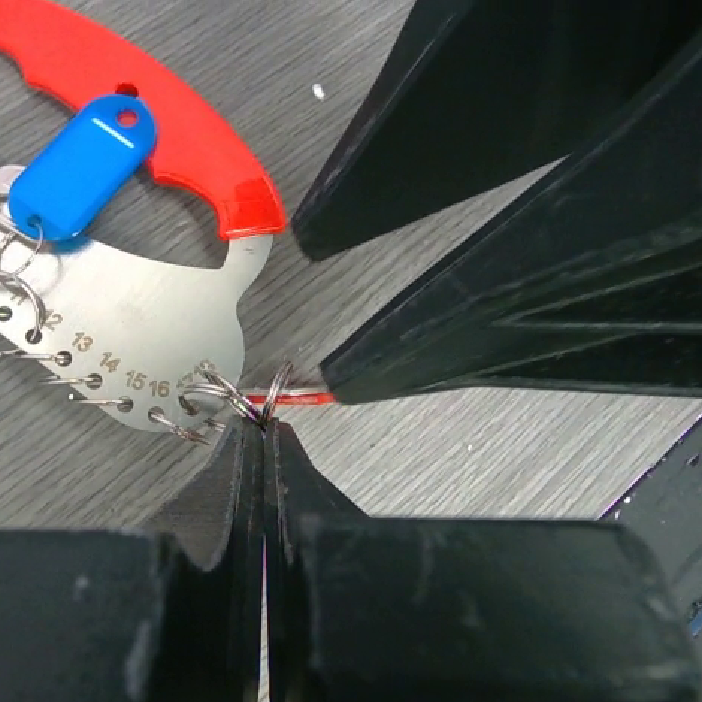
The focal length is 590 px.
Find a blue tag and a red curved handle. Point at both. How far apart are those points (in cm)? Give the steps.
Blue tag: at (66, 185), depth ≈ 16.2 cm
Red curved handle: at (69, 57), depth ≈ 17.1 cm
Difference in the image plane ≈ 4.1 cm
Depth difference = 17.1 - 16.2 = 0.9 cm
Straight-line distance = sqrt(difference in the image plane^2 + depth difference^2) = sqrt(4.1^2 + 0.9^2) = 4.2 cm
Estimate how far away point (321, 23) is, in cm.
19.8
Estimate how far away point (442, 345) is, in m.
0.098
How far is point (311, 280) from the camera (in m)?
0.196
